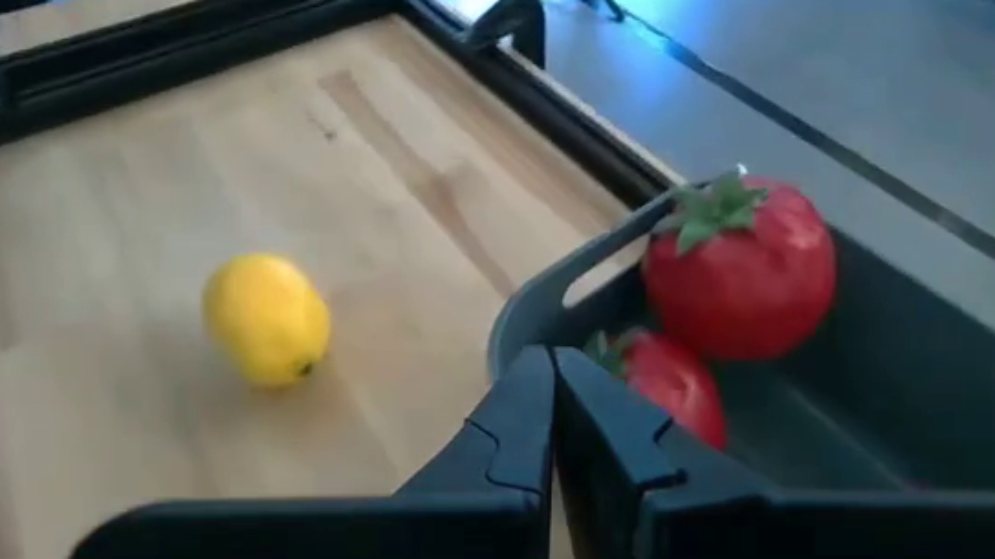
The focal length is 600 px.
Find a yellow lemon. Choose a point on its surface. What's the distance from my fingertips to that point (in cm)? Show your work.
Where the fingertips would meet: pixel (560, 371), depth ≈ 10.9 cm
Yellow lemon: pixel (266, 314), depth ≈ 24.8 cm
Forward = object depth - fingertip depth = 24.8 - 10.9 = 13.9 cm
Right of the fingertips ≈ -10.9 cm
Down from the fingertips ≈ 0.0 cm
Total distance = √(forward² + right² + down²) = √(13.9² + (-10.9)² + 0.0²) = 17.7 cm
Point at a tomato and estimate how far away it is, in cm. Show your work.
Location: (739, 259)
Edges: (642, 267), (834, 267)
Size in the image = 834 - 642 = 192 px
Actual size ≈ 6.4 cm
Distance from the camera = focal length · actual size / size in the image = 600 · 6.4 / 192 = 20.0 cm
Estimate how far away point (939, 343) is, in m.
0.22
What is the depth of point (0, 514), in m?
0.24
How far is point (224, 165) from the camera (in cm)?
36.9
